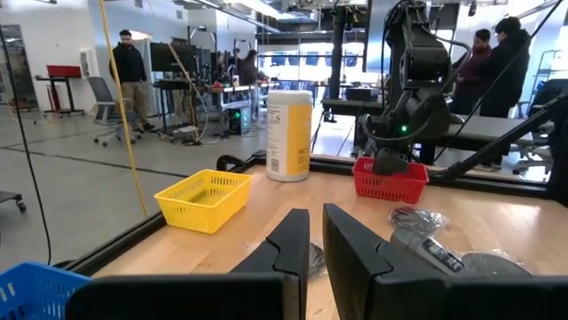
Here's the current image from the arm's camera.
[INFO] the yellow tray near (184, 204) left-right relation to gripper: Left
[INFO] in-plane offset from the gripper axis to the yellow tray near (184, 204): Left 17.3 centimeters, then down 16.0 centimeters
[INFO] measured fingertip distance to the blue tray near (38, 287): 35.1 centimeters
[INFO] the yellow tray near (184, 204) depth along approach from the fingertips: 30.7 centimeters
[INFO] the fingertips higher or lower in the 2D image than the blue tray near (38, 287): Higher
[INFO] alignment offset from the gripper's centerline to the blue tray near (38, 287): Left 27.3 centimeters, then down 17.0 centimeters
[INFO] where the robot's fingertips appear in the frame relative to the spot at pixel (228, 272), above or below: Above
